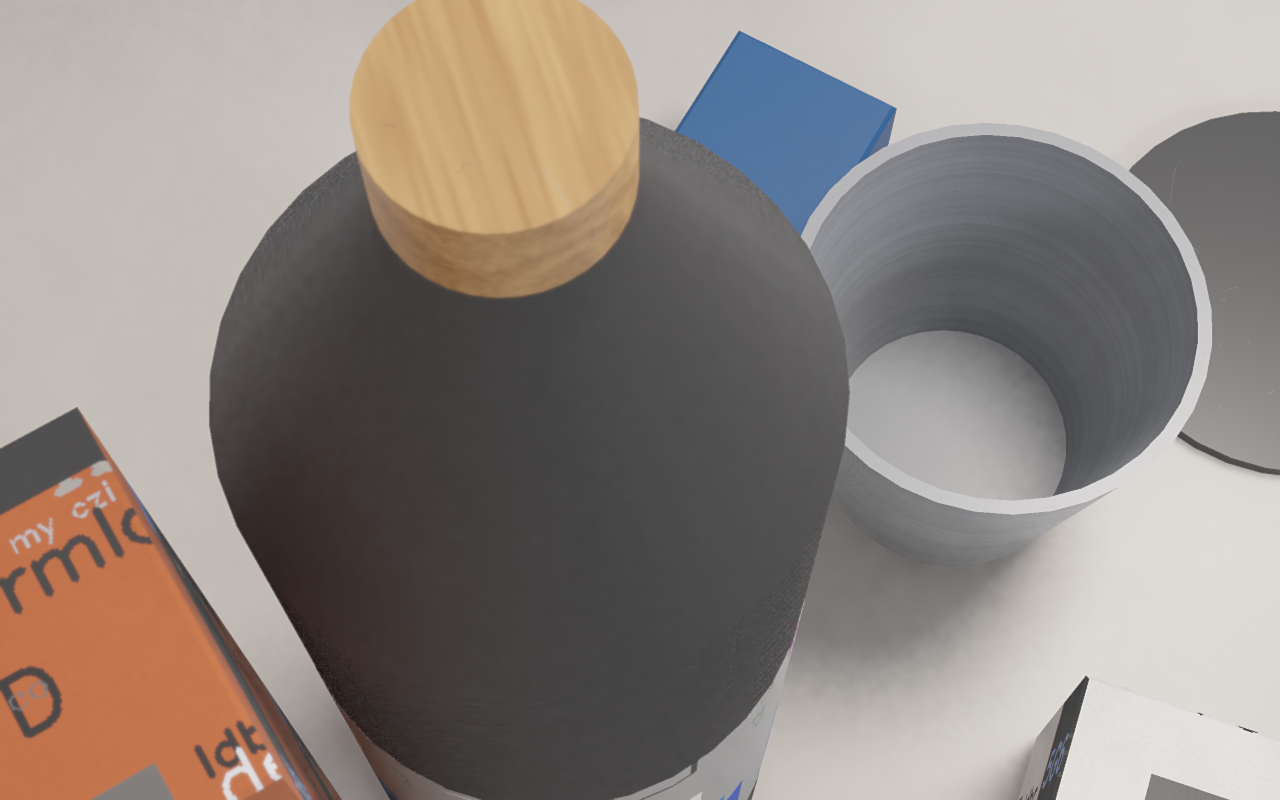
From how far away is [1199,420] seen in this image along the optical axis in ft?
1.770

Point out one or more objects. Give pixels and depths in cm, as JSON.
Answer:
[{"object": "cup", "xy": [1003, 335], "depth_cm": 54.3}]

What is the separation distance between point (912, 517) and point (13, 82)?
273mm

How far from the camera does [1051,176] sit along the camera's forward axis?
48.8 cm

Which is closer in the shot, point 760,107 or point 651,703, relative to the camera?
point 651,703

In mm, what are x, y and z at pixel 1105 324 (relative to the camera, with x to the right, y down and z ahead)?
(109, -18, 508)

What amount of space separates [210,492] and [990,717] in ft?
0.651

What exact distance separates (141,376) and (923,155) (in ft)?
0.676

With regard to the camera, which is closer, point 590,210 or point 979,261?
point 590,210

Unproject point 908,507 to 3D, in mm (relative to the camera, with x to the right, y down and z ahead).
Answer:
(58, 23, 468)

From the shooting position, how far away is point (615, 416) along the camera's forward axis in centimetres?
25.4

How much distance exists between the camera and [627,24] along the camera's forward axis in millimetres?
585

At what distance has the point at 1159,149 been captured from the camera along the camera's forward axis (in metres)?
0.567

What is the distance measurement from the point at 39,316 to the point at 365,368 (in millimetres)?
324

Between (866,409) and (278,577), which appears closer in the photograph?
(278,577)

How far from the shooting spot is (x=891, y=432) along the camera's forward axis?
1.766ft

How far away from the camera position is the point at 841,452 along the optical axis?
0.962 feet

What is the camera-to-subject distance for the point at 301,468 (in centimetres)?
27.2
